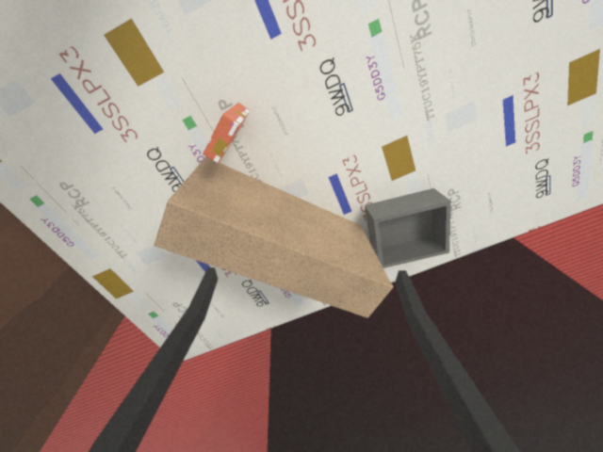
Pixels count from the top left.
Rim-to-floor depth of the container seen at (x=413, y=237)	0.033 m
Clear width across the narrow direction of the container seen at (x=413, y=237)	0.061 m
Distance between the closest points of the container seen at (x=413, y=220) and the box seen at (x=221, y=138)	0.165 m
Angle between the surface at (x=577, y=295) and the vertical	0°
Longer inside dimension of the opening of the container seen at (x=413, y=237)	0.075 m
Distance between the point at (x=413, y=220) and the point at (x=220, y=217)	0.242 m
